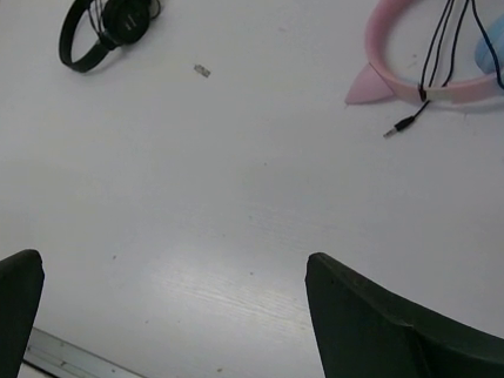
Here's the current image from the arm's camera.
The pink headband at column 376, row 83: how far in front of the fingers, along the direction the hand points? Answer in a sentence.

The pink headband at column 376, row 83 lies ahead of the gripper tips, along the gripper axis, by 32.9cm.

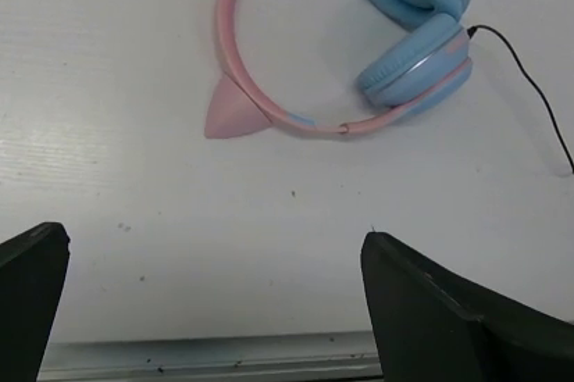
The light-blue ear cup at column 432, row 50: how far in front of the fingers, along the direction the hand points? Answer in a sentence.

The light-blue ear cup at column 432, row 50 lies ahead of the gripper tips, along the gripper axis, by 23.3cm.

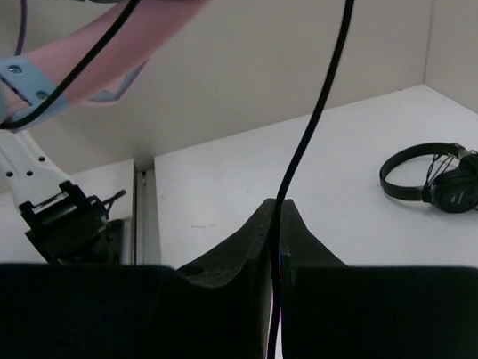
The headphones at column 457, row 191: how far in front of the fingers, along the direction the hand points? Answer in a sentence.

The headphones at column 457, row 191 lies ahead of the gripper tips, along the gripper axis, by 21.7cm.

